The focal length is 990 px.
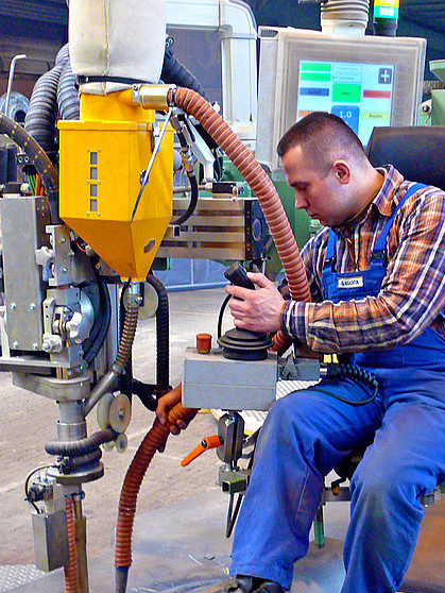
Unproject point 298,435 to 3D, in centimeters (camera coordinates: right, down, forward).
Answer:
(18, 32, 227)

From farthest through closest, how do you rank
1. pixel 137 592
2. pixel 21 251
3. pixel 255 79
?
pixel 255 79
pixel 137 592
pixel 21 251

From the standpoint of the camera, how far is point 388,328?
231cm

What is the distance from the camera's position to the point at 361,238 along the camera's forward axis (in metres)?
2.53

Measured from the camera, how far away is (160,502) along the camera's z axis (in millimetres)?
5004

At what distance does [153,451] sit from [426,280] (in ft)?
2.57

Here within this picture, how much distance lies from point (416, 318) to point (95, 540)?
2619mm

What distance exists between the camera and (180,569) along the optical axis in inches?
111

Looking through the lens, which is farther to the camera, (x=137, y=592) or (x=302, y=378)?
(x=302, y=378)

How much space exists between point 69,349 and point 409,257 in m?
0.84

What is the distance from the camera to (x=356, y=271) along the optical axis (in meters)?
2.52

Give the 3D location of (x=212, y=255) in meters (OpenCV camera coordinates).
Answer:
(-0.02, -0.10, 2.36)

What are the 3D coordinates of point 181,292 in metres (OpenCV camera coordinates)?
(-0.49, -0.04, 11.86)

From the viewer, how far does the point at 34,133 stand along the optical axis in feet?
7.77

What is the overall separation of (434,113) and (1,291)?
2307 millimetres

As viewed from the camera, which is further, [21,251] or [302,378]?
[302,378]

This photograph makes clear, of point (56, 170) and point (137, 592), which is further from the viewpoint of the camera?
point (137, 592)

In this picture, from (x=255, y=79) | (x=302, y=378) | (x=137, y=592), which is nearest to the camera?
(x=137, y=592)

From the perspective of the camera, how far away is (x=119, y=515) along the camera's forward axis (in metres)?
2.43

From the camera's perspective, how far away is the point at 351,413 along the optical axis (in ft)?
7.82

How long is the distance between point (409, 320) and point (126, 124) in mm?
809

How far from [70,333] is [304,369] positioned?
2.06m

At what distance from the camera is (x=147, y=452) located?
240 cm
